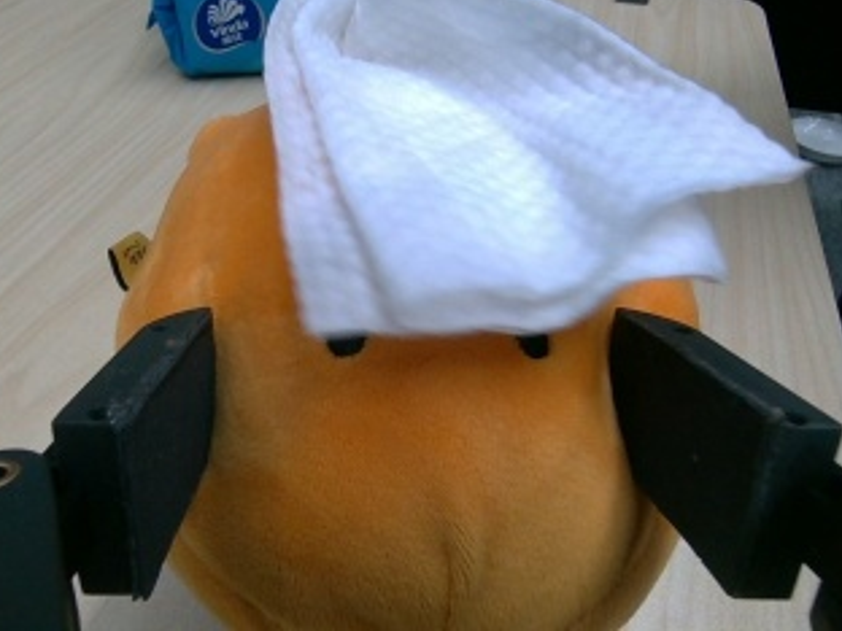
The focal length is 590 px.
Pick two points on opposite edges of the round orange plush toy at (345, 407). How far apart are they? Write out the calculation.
Actual size ≈ 9.8 cm
Opposite edges: (121, 315), (670, 541)
Size in pixels = √((670 - 121)² + (541 - 315)²) = 594 px
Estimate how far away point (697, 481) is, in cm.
7.1
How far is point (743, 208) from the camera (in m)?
0.249
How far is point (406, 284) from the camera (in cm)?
7.9
